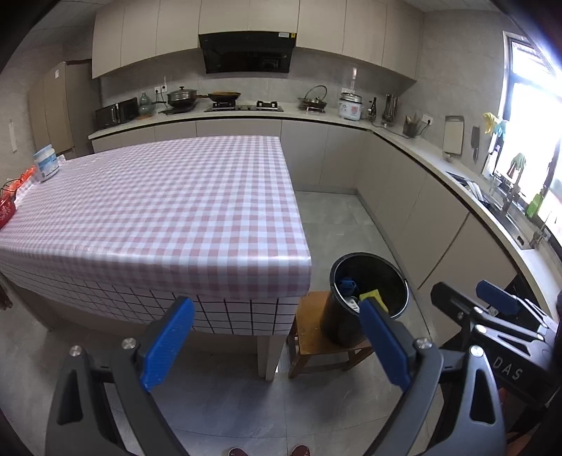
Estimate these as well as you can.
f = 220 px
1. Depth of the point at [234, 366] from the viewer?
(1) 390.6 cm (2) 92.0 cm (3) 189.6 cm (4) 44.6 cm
2
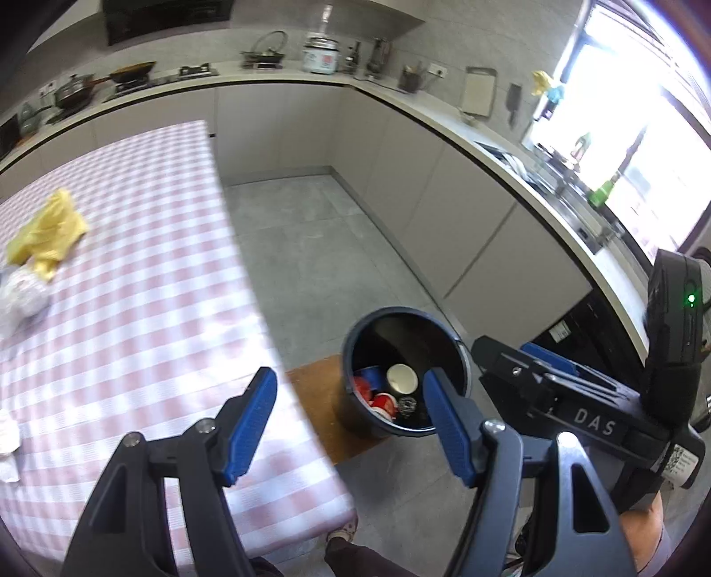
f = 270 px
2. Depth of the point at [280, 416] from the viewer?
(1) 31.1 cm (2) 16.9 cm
2
